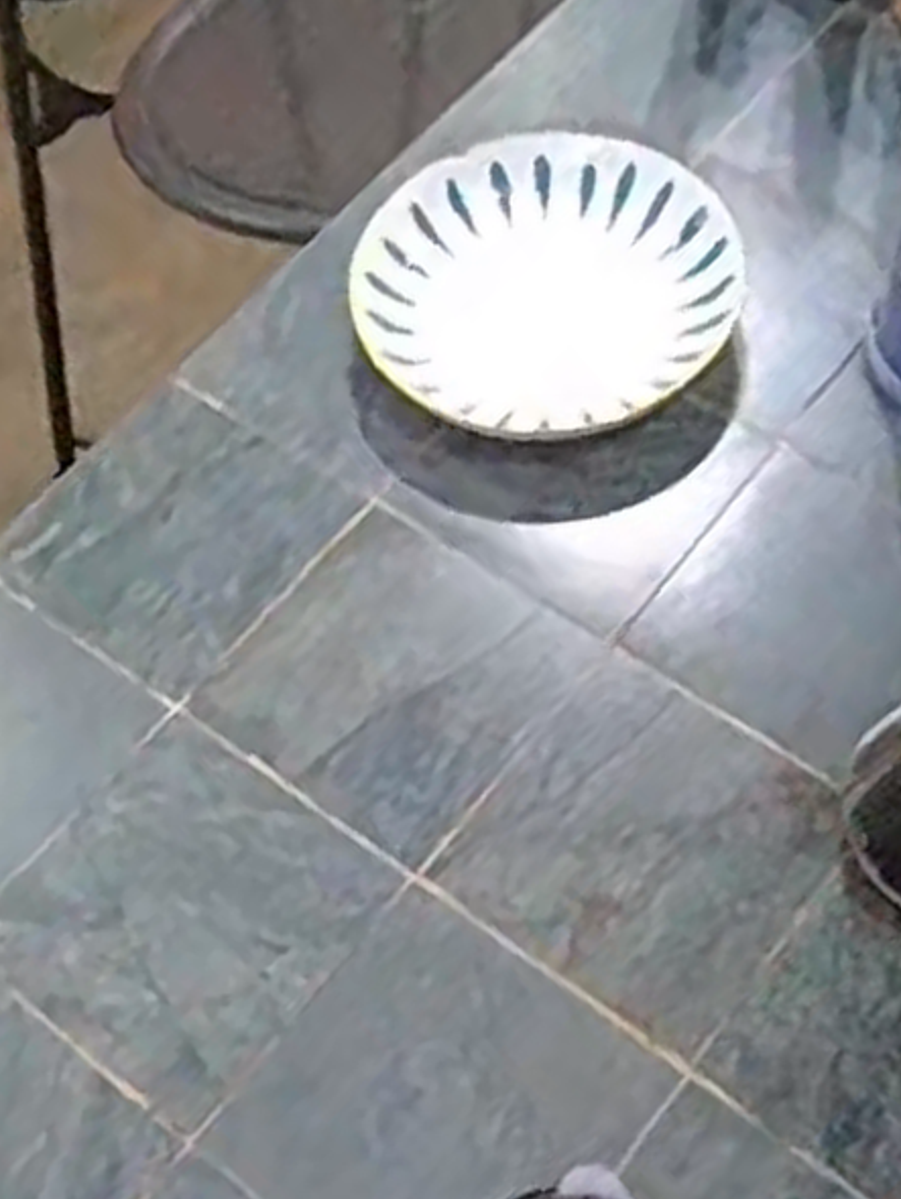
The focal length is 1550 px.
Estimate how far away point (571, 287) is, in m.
0.808
